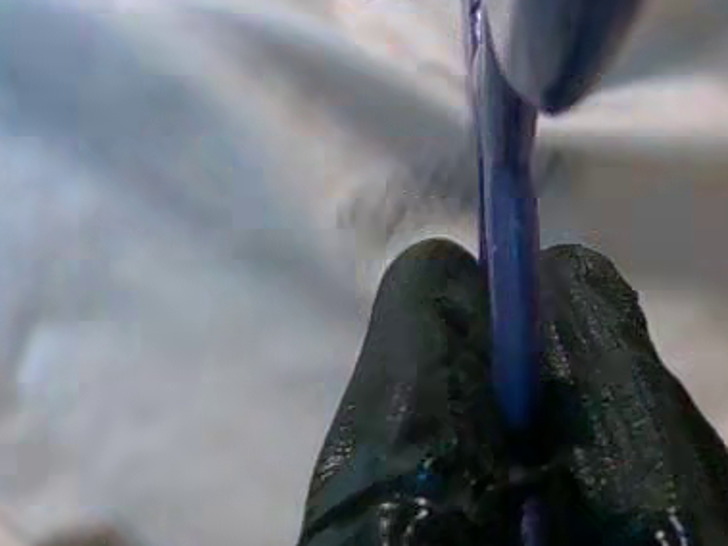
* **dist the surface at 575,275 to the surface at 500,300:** 1.1 cm
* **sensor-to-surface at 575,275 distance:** 8.0 cm
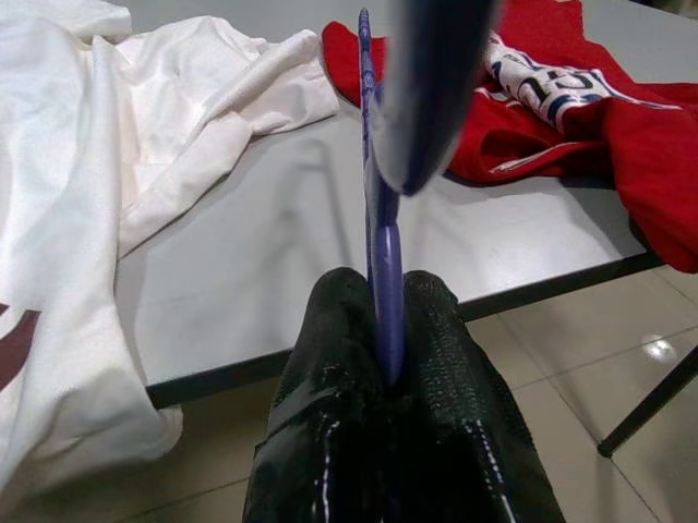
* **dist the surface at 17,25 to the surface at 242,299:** 34.2 cm
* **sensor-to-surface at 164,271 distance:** 20.1 cm
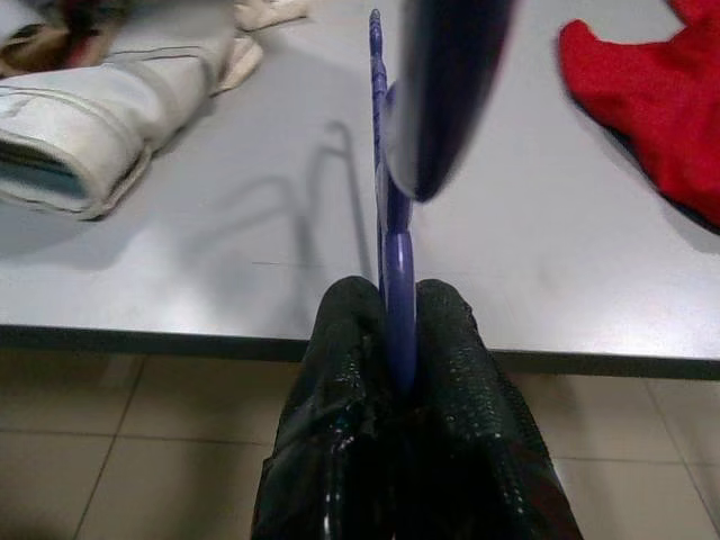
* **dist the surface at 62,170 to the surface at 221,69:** 12.2 cm
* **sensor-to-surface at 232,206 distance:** 20.7 cm
